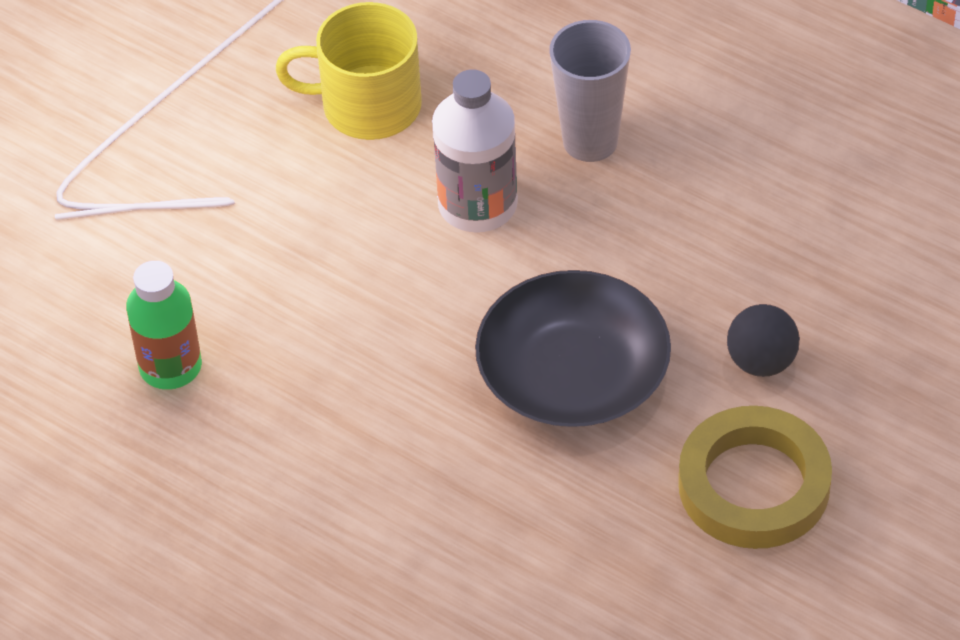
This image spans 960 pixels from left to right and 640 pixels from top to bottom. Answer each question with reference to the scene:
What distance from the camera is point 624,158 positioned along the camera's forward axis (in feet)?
8.041

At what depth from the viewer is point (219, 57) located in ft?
8.316

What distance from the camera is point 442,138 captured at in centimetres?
233.5

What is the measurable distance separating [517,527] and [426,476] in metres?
0.085

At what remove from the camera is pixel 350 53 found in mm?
2499

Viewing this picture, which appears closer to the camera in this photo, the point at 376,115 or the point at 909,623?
the point at 909,623

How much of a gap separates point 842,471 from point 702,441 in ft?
0.363

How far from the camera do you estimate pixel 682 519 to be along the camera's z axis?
2.231 meters

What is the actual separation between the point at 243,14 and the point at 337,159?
0.190m

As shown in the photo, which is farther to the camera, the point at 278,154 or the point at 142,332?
the point at 278,154

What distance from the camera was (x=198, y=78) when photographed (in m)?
2.521

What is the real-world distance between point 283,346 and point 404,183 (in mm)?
191

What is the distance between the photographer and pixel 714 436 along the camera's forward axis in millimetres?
2247

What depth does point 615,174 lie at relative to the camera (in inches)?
96.08

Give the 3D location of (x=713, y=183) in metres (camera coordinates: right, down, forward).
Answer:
(0.193, -0.113, 2.431)

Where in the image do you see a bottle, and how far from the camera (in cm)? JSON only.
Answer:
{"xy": [163, 328], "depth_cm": 225.9}

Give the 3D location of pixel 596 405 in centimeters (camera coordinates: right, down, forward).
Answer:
(9.1, 6.7, 229.2)

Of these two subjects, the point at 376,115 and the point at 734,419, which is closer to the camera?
the point at 734,419
